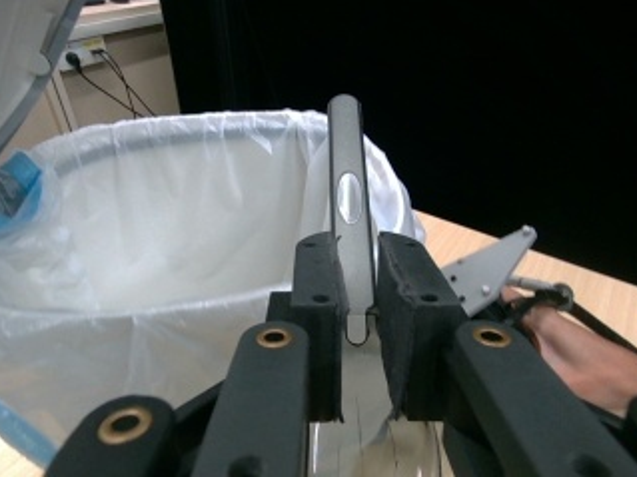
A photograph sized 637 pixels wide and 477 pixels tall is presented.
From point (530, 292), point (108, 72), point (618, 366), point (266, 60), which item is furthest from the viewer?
point (108, 72)

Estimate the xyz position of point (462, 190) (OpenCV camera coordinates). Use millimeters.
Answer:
(357, -119, 1071)

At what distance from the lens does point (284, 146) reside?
0.999ft

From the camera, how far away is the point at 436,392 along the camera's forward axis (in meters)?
0.08

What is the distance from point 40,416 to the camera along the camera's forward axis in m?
0.17

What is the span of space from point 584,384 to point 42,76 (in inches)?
15.78

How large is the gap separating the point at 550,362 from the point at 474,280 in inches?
3.33

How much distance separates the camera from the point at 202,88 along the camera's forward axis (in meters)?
1.53

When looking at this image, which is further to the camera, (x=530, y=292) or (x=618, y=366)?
(x=530, y=292)

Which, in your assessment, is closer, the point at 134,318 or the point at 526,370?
the point at 526,370

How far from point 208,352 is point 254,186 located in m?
0.18

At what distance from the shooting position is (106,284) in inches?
12.28

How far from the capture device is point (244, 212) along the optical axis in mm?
337

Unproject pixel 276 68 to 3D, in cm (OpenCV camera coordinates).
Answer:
(-12.7, -51.7, 131.1)

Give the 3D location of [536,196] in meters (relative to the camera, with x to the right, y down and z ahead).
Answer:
(0.486, -0.094, 0.960)

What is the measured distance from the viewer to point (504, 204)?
39.98 inches

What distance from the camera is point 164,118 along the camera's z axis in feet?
0.97

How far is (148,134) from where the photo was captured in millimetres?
294

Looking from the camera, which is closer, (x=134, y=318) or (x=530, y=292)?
(x=134, y=318)

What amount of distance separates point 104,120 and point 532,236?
5.538ft

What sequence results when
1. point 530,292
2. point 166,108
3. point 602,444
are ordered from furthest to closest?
1. point 166,108
2. point 530,292
3. point 602,444

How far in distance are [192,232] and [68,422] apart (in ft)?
0.62

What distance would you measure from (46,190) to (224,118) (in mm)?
122
